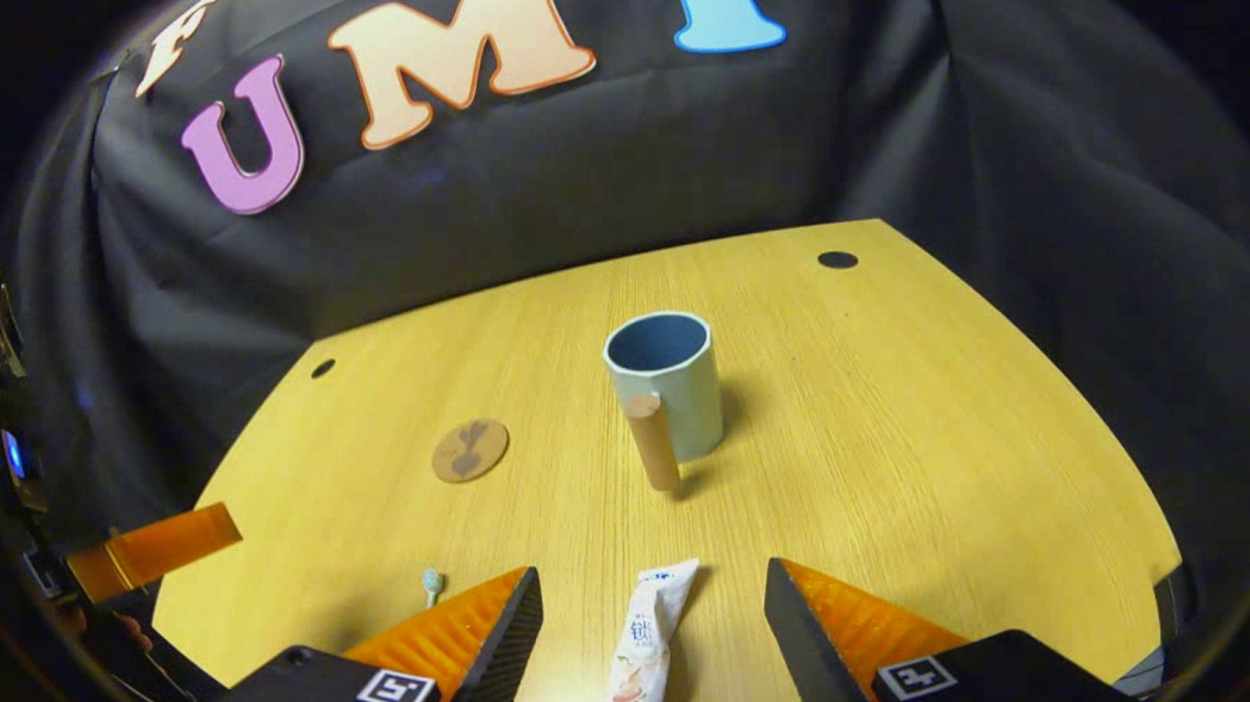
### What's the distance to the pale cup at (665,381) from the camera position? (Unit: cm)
28.4

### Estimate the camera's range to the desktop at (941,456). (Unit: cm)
27.7

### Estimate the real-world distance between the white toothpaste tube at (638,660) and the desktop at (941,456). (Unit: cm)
25.8

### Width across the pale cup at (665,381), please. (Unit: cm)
6.8

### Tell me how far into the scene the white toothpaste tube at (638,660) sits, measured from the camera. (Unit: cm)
20.1

